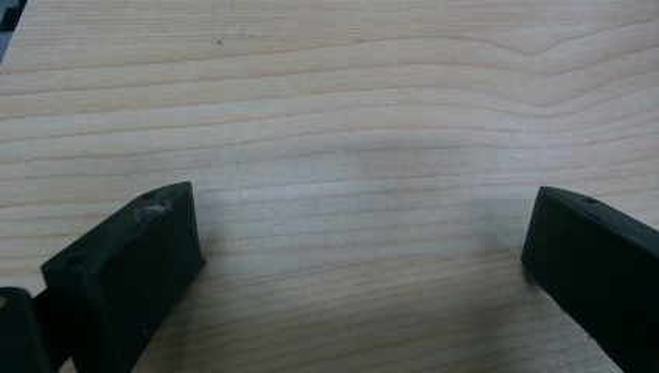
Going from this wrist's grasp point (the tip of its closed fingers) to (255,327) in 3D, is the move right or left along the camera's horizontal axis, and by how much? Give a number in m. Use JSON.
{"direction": "left", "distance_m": 0.029}

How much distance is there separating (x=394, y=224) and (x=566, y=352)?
0.054 metres

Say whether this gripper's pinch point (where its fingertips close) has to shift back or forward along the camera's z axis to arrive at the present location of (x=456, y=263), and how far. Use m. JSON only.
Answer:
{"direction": "back", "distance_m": 0.017}

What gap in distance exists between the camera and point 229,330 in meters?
0.089

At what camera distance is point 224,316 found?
91 mm

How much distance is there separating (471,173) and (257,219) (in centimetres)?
7.0

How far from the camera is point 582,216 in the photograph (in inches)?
2.71

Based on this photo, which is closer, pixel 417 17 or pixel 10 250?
pixel 10 250

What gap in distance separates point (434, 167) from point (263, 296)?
2.59 inches

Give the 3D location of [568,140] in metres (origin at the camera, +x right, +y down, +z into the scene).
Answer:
(0.081, -0.016, 0.114)

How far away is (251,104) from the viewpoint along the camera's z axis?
0.394 ft

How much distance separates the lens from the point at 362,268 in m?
0.096

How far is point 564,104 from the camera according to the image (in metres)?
0.120

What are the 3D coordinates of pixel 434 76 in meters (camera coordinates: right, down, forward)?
(0.039, -0.041, 0.126)

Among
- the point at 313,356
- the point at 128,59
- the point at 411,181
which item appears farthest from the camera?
the point at 128,59

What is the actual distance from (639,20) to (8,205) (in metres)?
0.241

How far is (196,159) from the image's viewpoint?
4.36 inches

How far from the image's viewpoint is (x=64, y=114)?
0.388 feet

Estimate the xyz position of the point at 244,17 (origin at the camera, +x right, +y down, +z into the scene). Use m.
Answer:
(-0.035, -0.070, 0.139)

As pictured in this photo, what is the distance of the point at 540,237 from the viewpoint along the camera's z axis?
0.080 metres

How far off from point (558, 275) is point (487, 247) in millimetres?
24

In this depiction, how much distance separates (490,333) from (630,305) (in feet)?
0.114

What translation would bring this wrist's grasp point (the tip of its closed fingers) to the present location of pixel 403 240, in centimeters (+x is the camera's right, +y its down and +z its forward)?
(1.2, 0.8, -1.4)

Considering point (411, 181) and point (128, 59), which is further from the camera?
point (128, 59)

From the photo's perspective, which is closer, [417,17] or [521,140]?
[521,140]

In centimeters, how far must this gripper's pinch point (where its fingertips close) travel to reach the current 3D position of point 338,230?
1.6

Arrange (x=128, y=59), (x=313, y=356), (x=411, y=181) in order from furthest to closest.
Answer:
1. (x=128, y=59)
2. (x=411, y=181)
3. (x=313, y=356)
